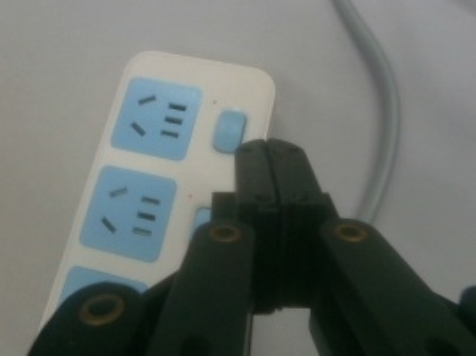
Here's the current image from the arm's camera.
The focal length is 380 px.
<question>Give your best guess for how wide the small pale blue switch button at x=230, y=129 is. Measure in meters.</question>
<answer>Approximately 0.012m.</answer>
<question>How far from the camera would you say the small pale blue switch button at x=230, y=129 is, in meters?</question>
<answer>Approximately 0.163m.</answer>
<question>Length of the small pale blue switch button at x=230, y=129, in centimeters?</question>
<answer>Approximately 1.8cm.</answer>
